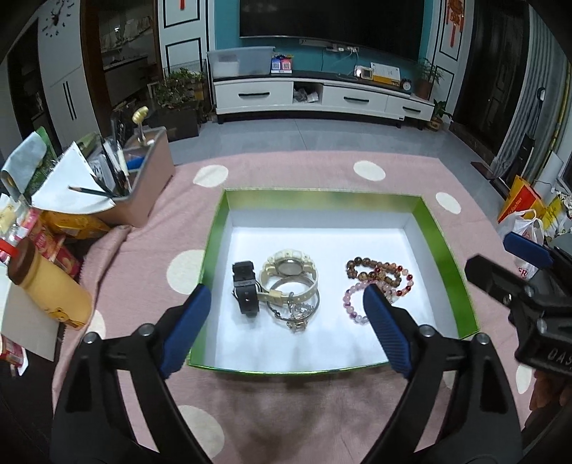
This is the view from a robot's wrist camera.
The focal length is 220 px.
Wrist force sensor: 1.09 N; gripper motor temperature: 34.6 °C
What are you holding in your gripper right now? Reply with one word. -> Nothing
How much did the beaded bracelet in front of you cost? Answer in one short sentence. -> I can't tell what the bracelet cost from the photo.
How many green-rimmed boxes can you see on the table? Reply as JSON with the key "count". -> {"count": 1}
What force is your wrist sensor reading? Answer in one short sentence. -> My wrist force sensor reads 1.09 N.
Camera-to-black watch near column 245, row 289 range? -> 189 mm
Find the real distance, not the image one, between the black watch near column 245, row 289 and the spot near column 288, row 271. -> 75 mm
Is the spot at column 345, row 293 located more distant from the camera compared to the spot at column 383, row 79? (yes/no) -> no
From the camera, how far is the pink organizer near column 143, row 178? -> 300 mm
